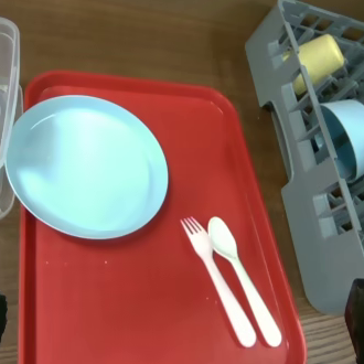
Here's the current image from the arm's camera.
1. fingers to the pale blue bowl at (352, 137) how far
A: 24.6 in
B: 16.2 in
B
